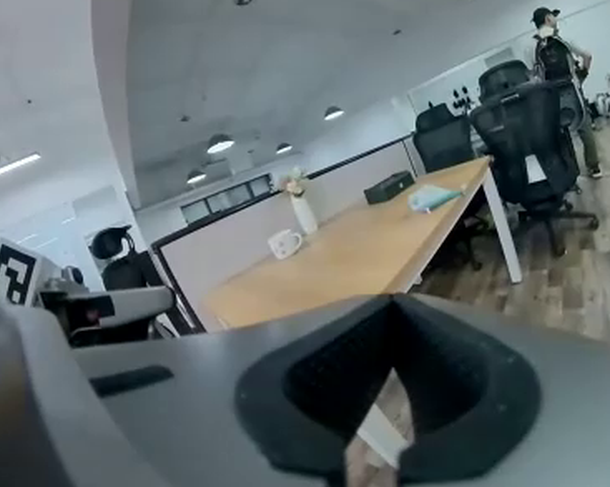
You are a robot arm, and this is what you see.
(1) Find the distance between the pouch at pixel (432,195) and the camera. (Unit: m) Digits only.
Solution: 0.686
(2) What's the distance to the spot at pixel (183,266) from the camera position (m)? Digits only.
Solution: 1.004
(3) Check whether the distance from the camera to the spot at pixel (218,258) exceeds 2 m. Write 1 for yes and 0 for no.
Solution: 0
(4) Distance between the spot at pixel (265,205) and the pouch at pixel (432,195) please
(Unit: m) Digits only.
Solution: 0.751
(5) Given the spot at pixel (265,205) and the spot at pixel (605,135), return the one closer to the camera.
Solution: spot at pixel (265,205)
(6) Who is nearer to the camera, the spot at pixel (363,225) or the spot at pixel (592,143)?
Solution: spot at pixel (363,225)
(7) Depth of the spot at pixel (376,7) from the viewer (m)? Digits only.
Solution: 2.997
